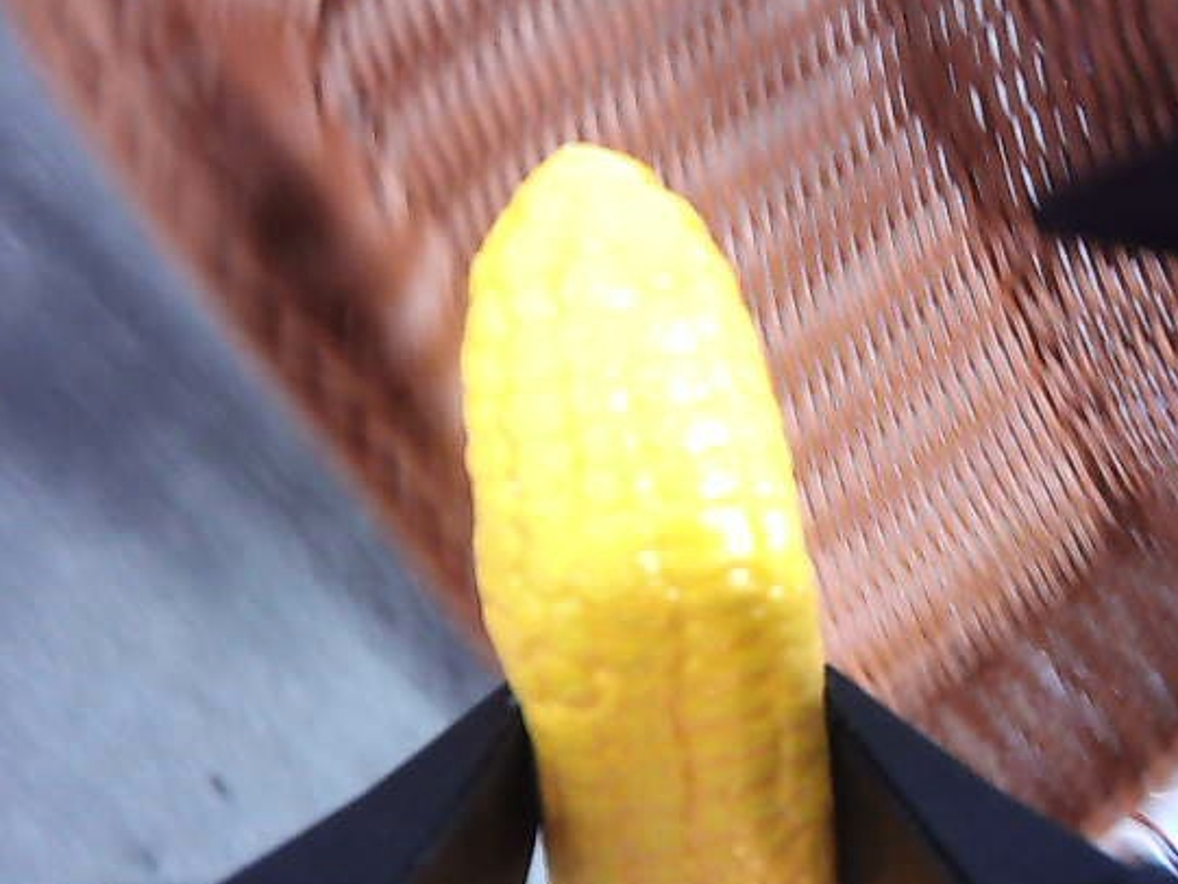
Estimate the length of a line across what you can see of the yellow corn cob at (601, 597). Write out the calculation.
True size ~ 3.5 cm
Opposite edges: (485, 613), (811, 569)
Apparent size = sqrt((811 - 485)**2 + (613 - 569)**2) = 329 px
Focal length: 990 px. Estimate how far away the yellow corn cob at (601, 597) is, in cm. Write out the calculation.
Depth = focal length * true size / apparent size = 990 * 3.5 / 329 = 10.5 cm
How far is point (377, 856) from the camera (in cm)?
7.7
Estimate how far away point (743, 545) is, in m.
0.10
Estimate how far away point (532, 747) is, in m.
0.11
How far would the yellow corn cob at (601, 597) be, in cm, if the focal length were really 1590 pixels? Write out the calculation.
Depth = focal length * true size / apparent size = 1590 * 3.5 / 329 = 16.9 cm
